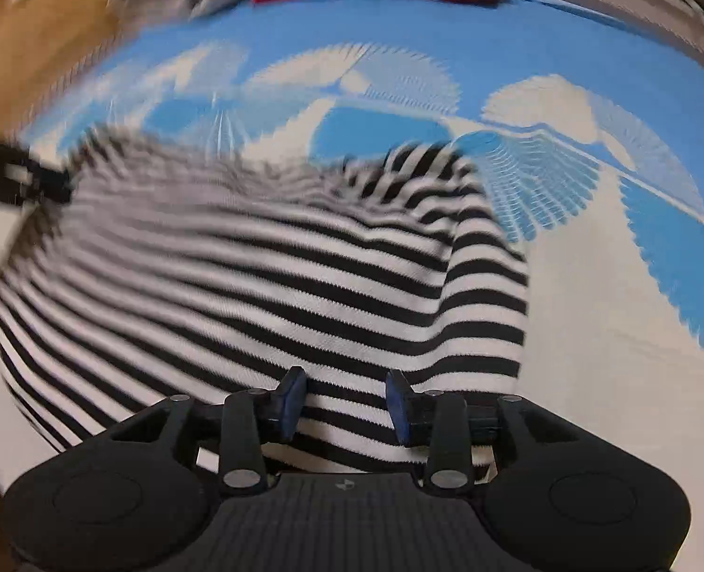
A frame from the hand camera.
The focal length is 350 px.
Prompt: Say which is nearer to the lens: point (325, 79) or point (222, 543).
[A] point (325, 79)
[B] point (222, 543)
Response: B

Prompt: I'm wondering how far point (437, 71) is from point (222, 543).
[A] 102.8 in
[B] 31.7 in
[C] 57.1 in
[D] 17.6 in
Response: D

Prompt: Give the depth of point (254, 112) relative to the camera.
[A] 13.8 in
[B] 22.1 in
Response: A

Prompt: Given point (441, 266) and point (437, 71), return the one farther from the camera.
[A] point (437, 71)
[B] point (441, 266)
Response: A

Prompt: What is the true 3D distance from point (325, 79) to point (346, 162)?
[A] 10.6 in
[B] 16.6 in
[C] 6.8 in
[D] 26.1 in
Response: C

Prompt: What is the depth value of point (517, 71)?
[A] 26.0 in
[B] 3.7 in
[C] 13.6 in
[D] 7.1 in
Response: C

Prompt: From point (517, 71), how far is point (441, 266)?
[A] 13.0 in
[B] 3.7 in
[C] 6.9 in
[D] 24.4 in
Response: A

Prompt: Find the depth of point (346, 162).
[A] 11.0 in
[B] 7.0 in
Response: A

